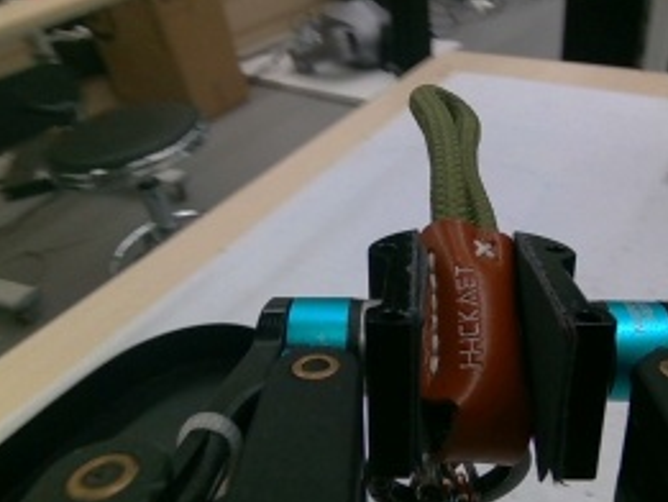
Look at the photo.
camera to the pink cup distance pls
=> I don't see a pink cup.
Say which is more distant from the camera: the point at <648, 172> or the point at <643, 426>.
=> the point at <648, 172>
distance camera the brown leather tag
=> 88 mm
